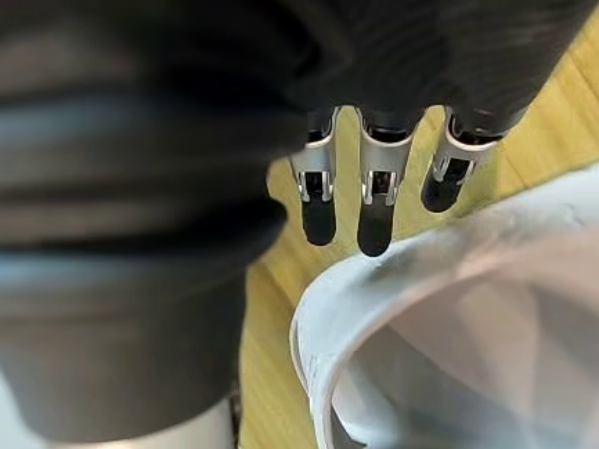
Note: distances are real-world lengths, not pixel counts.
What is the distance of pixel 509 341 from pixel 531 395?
0.025 metres

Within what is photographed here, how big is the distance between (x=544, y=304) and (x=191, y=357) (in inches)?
5.39

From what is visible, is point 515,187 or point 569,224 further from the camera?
point 515,187

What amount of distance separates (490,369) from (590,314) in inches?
1.85

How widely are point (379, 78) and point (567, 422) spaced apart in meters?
0.159

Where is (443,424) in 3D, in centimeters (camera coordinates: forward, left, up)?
(17.6, -6.5, -9.1)

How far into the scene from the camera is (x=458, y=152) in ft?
0.417

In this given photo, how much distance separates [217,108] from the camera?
0.050 metres

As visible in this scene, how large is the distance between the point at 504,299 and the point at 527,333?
0.017m

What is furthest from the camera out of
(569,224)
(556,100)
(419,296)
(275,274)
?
(275,274)

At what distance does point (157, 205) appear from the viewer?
0.155 feet

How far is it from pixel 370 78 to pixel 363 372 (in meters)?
0.149

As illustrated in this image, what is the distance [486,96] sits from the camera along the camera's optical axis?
0.077 meters

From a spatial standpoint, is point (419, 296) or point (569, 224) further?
point (419, 296)

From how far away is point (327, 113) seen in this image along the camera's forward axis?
4.13 inches

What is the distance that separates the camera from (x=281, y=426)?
240mm

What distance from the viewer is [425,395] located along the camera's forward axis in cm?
18.1

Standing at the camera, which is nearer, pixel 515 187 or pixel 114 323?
pixel 114 323

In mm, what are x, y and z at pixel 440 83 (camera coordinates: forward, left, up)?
(73, -25, 25)

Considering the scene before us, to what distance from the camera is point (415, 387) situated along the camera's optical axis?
0.596 feet

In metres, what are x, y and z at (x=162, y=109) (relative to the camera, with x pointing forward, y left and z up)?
(0.043, 0.013, 0.011)

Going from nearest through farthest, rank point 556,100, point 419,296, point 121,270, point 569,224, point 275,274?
point 121,270
point 569,224
point 419,296
point 556,100
point 275,274

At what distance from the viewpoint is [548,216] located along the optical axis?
13.1 cm
